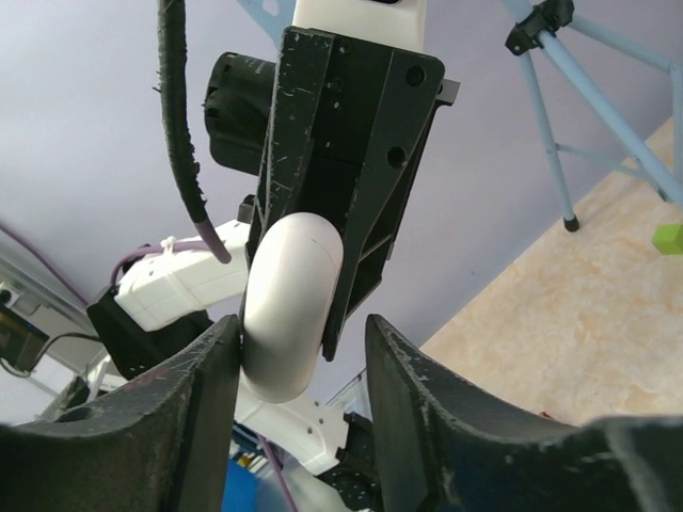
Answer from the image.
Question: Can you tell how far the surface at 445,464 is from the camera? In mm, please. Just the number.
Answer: 65

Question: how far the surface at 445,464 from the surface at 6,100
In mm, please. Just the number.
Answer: 824

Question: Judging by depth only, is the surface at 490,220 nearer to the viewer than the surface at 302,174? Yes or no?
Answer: no

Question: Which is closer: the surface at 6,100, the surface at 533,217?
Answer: surface at 6,100

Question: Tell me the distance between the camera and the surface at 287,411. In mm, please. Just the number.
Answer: 510

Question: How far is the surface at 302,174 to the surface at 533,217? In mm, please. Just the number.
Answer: 703

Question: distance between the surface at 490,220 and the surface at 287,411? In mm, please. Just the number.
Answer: 479

